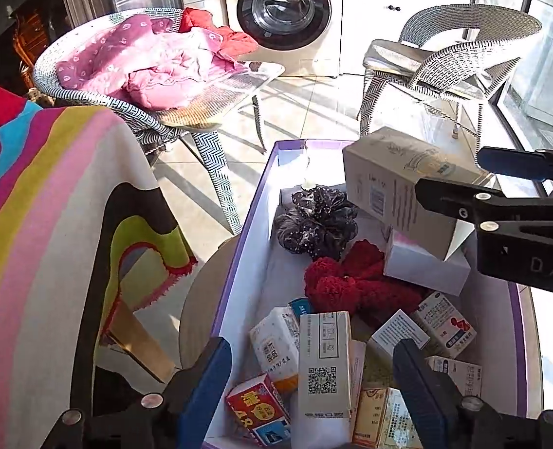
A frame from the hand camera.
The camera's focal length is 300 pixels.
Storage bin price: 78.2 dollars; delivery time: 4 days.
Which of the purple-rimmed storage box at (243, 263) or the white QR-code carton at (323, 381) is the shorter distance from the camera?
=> white QR-code carton
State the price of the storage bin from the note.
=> 78.2 dollars
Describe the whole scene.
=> A bin holding small cartons, a red fuzzy item and a crinkled black bundle sits in a sunlit tiled room, with black gripper parts reaching in from the right and bottom edges. A colorful striped cloth hangs on the left. Behind the bin are woven chairs, one piled with pink and red fabric, and a front-loading washing machine.
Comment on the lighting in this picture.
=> Bright sunlight comes in, leaving strong highlights and shadows on the floor.
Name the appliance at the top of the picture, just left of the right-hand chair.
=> A front-loading washing machine
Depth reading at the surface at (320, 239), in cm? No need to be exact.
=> 33
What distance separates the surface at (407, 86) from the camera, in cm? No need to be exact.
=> 74
